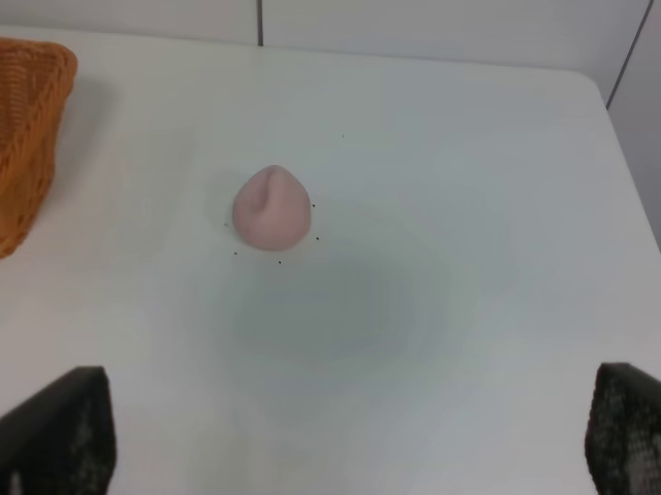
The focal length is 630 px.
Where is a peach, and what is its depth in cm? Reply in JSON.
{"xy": [272, 207], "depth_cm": 47.9}
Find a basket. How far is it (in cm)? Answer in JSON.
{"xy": [26, 134], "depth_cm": 45.0}
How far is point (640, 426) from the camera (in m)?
0.100
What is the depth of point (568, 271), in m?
0.497
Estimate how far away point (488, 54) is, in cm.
68.9
